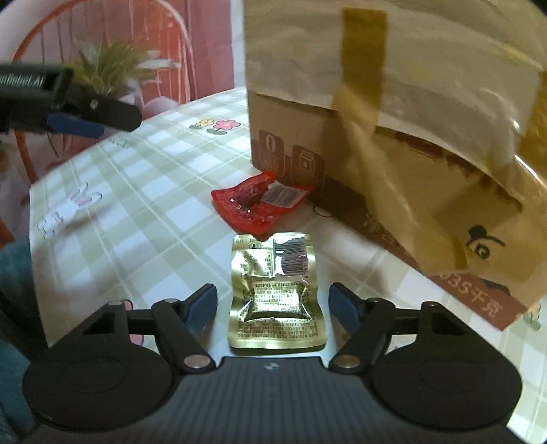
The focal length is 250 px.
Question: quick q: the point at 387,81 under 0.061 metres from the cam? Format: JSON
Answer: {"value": false}

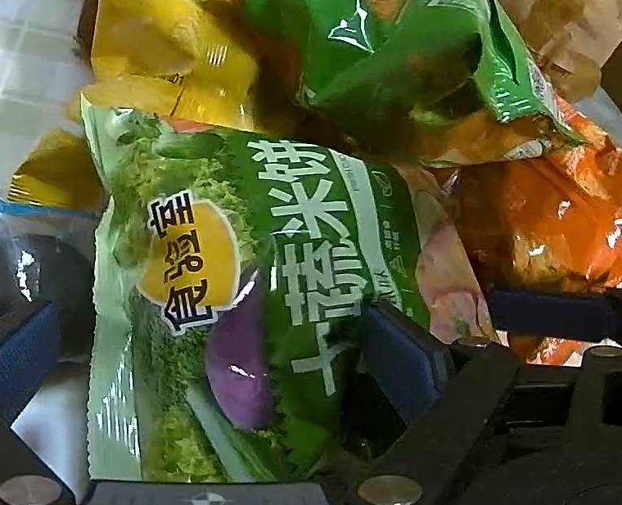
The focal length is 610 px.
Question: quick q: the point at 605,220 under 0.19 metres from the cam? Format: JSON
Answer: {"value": false}

